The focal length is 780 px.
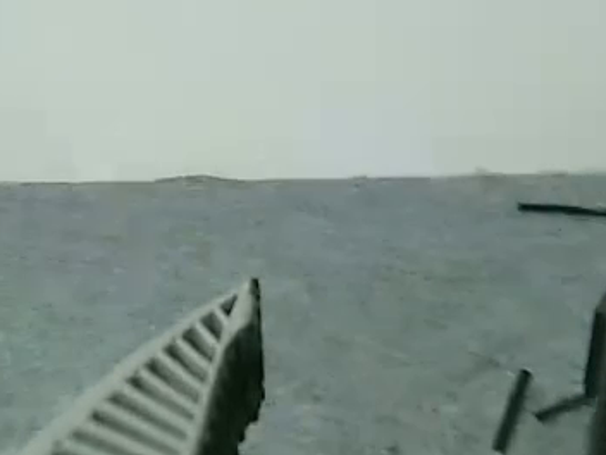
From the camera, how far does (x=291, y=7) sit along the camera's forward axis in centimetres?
44.4

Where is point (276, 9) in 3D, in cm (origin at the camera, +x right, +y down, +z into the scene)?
(-1.6, -12.7, 44.5)

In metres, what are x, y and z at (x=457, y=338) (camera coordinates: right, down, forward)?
(0.073, 0.052, 0.370)

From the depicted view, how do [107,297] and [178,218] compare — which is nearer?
[107,297]

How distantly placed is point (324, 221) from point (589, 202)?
0.529 feet

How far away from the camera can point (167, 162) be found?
501mm

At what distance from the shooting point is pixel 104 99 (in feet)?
1.568

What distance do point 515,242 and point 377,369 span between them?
128 mm

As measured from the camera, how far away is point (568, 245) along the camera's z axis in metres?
0.427

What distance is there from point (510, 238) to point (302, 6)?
17.9cm

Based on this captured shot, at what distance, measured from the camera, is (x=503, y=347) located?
36.2cm

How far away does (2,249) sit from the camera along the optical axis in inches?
17.91

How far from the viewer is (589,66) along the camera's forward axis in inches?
18.08

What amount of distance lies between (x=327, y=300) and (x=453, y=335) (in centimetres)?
6.6

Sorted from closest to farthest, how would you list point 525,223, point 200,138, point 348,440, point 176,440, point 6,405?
1. point 176,440
2. point 348,440
3. point 6,405
4. point 525,223
5. point 200,138

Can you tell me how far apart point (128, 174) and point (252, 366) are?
0.409 metres

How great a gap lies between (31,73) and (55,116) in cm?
3.0

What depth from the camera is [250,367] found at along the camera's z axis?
114 millimetres

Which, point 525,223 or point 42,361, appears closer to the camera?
point 42,361

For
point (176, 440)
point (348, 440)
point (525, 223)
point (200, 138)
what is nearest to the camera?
point (176, 440)

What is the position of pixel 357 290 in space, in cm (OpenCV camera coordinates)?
(2.8, 3.2, 40.4)

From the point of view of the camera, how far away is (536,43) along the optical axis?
45.2 centimetres

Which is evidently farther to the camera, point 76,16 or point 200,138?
point 200,138
